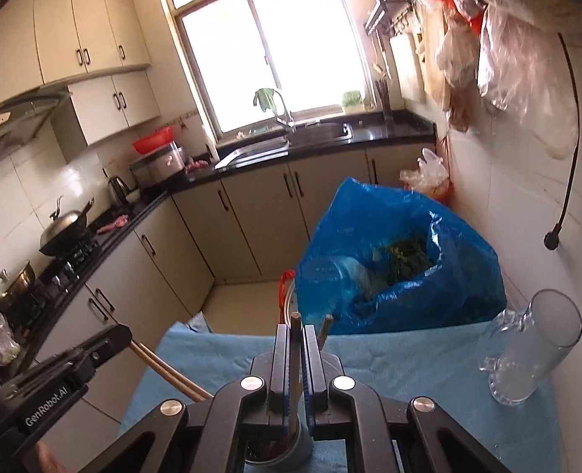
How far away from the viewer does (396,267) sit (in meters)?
0.606

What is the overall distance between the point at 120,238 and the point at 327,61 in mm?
1564

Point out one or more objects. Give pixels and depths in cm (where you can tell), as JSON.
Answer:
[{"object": "clear glass mug", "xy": [527, 352]}, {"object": "blue plastic bag", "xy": [400, 265], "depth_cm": 59.9}, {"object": "cup", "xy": [292, 450], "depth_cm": 17.9}]

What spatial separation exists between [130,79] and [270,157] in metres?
1.266

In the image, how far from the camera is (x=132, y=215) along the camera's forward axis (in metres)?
1.165

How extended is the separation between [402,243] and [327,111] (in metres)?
1.281

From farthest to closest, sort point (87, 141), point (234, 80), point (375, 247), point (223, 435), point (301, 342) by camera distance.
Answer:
1. point (234, 80)
2. point (87, 141)
3. point (375, 247)
4. point (301, 342)
5. point (223, 435)

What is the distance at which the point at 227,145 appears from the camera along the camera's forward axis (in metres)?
1.714

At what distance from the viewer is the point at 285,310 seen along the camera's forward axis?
0.735 m

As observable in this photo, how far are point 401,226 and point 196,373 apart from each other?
53.0 centimetres

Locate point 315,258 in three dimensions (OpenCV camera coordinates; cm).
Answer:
(5.3, 4.8, 56.1)

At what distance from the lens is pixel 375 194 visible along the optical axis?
0.536 m

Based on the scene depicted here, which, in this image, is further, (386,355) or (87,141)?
(87,141)

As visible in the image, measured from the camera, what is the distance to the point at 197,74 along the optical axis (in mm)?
1531

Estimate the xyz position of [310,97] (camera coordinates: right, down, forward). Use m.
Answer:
(0.127, -0.933, 1.549)

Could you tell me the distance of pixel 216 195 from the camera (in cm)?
134.5

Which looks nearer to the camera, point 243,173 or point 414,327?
point 414,327

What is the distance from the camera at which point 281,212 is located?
4.404 feet
